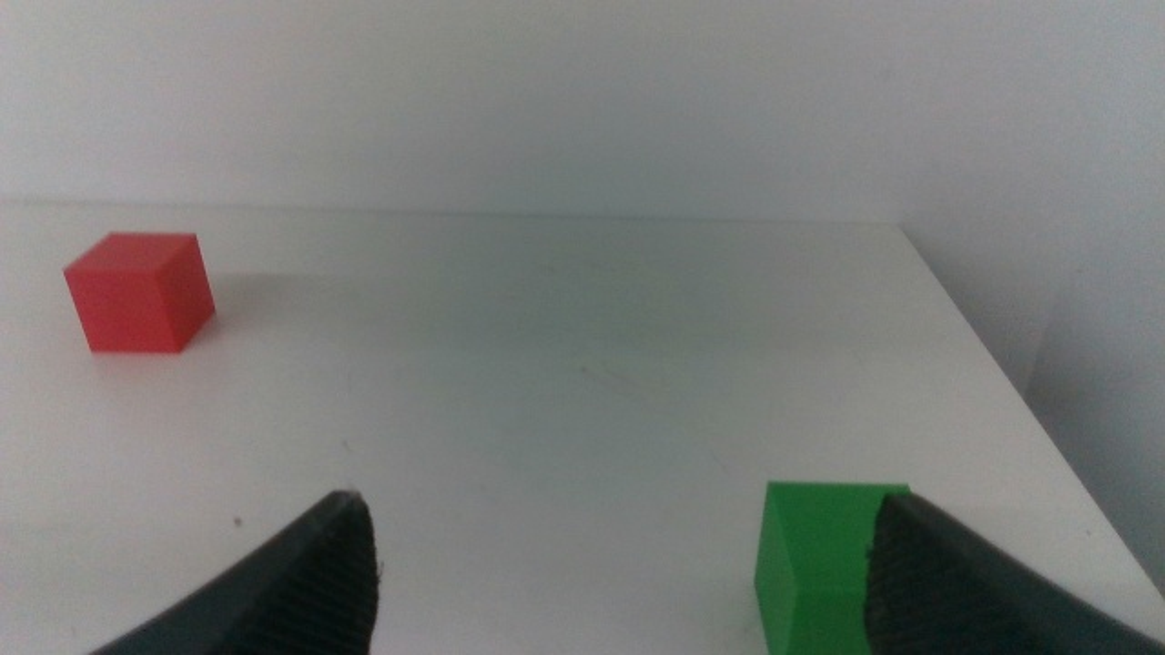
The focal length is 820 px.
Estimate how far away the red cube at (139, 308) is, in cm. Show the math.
Actual span ≈ 6.8 cm
Edge pixels: (139, 233), (139, 353)
Span in the image = 353 - 233 = 120 px
Distance = focal length · actual span / span in the image = 820 · 6.8 / 120 = 46.5 cm
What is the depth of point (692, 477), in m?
0.37
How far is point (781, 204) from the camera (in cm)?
63.4
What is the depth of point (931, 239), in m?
0.64
